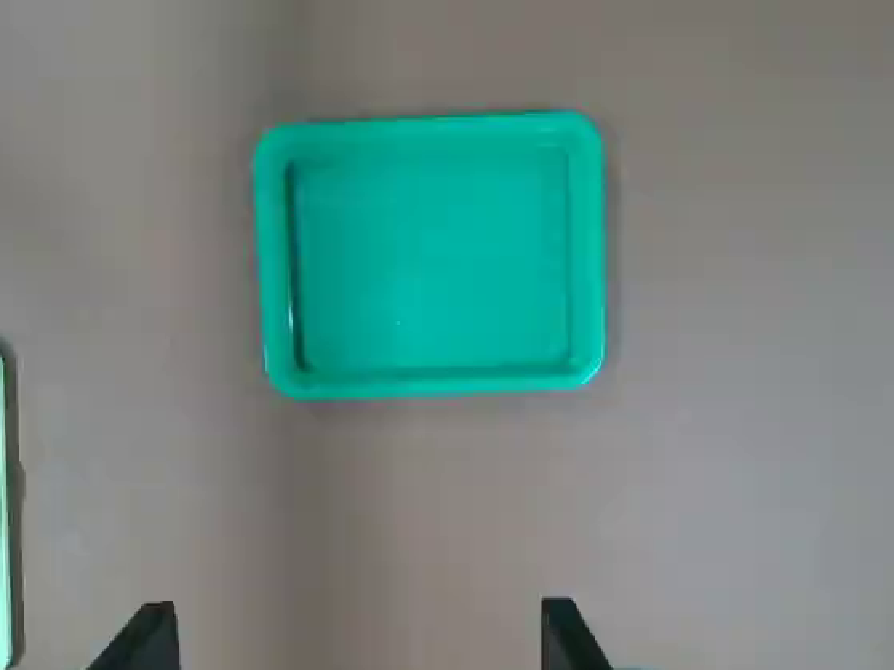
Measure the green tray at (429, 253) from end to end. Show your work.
True size ~ 33.7 cm
Edges: (260, 264), (606, 248)
Size in pixels = sqrt((606 - 260)**2 + (264 - 248)**2) = 346 px
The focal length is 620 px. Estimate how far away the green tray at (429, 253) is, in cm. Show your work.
Depth = focal length * true size / size in pixels = 620 * 33.7 / 346 = 60.4 cm
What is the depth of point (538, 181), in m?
0.612
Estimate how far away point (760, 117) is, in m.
0.600
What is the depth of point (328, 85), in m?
0.608
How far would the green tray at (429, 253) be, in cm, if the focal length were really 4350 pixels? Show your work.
Depth = focal length * true size / size in pixels = 4350 * 33.7 / 346 = 423.7 cm
